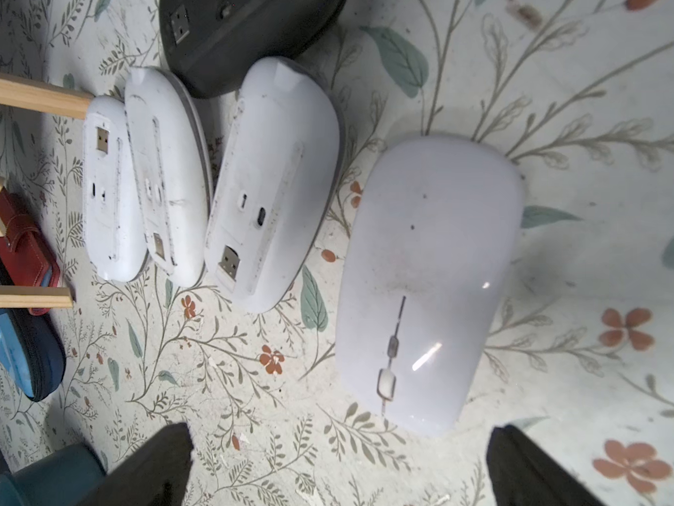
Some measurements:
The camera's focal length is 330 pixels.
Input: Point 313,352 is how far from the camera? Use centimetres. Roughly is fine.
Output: 18
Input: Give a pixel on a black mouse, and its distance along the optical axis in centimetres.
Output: 241,19, 13 cm
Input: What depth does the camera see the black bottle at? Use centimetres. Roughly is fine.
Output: Not in the image
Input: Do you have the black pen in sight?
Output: No
